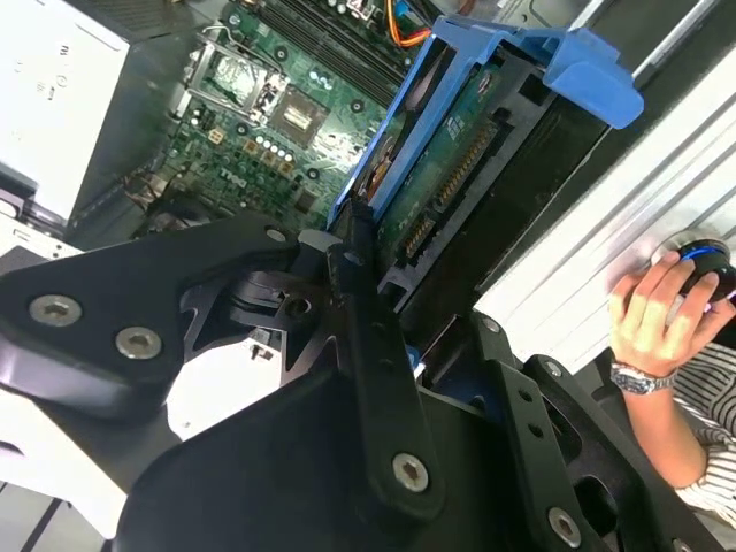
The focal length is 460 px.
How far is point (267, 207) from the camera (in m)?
0.450
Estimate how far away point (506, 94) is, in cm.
10.5
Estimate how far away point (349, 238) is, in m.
0.138
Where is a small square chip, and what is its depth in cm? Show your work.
Location: (297, 117)
Edge pixels: (285, 136), (310, 98)
Size in the image = sqrt((310 - 285)^2 + (136 - 98)^2) = 45 px
Actual size ≈ 4.0 cm
Depth = focal length * actual size / size in the image = 460 * 4.0 / 45 = 40.9 cm
